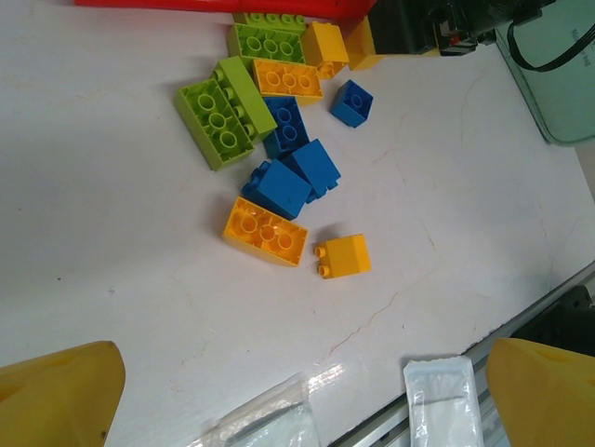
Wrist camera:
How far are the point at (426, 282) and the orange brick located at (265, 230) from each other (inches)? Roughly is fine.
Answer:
8in
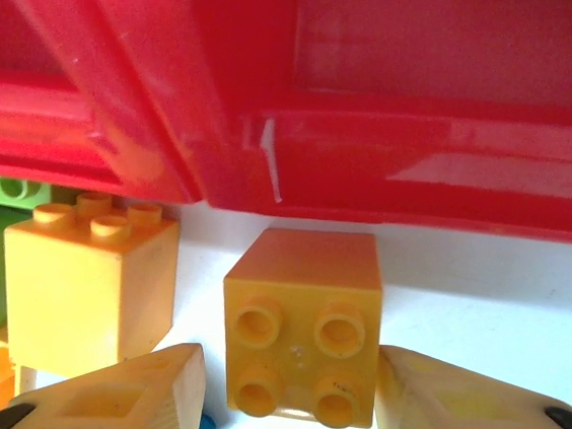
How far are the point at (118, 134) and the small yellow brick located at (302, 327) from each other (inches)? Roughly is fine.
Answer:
2in
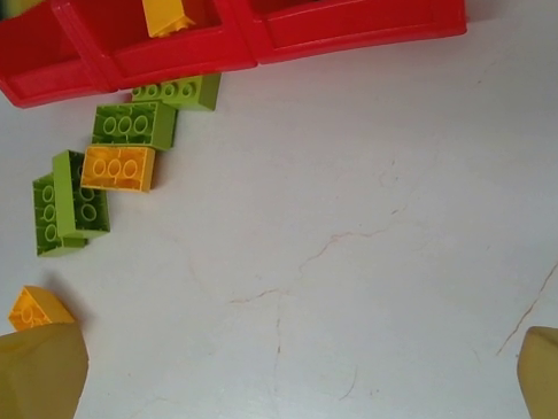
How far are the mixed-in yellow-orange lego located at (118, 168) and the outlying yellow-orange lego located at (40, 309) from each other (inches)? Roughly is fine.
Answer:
5in
